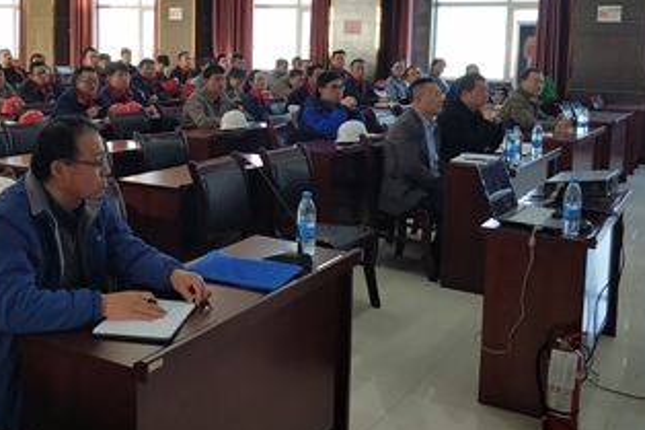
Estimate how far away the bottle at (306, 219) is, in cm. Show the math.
Endpoints: (306, 190), (306, 255)
True size ~ 23.6 cm
Size in pixels = 255 - 190 = 65 px
Focal length ~ 800 px
Distance = focal length * true size / size in pixels = 800 * 23.6 / 65 = 290.5 cm
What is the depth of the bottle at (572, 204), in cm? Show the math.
Endpoints: (572, 178), (572, 237)
True size ~ 24.0 cm
Size in pixels = 237 - 178 = 59 px
Distance = focal length * true size / size in pixels = 800 * 24.0 / 59 = 325.4 cm
